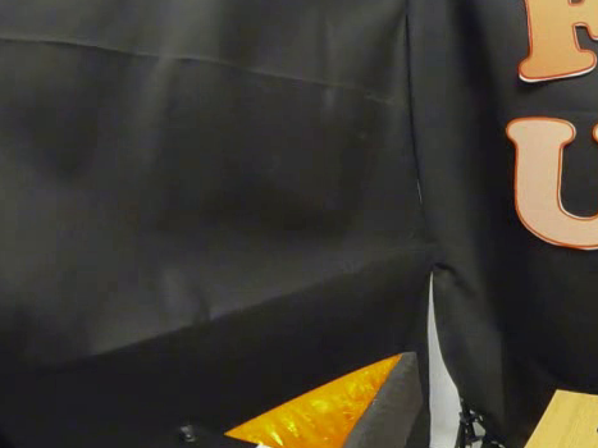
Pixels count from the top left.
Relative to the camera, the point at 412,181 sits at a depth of 94.1 cm.
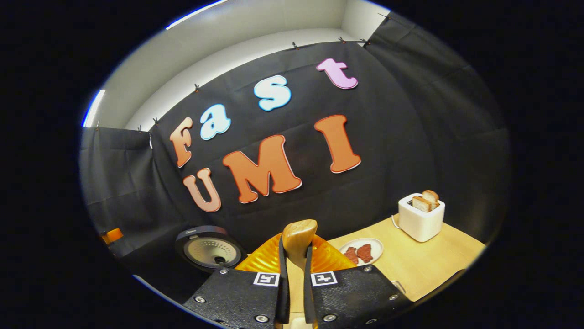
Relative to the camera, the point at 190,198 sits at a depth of 84.2 cm.
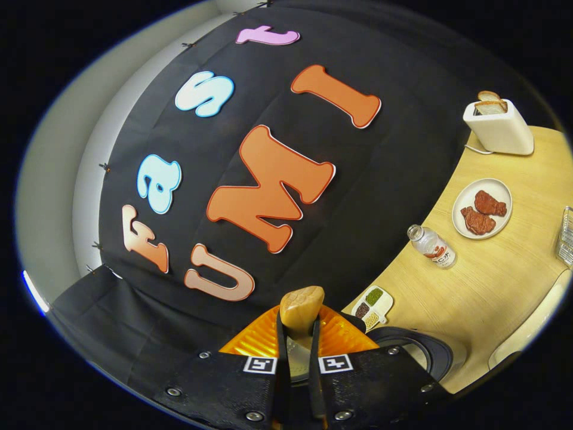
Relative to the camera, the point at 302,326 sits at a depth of 10.5 cm.
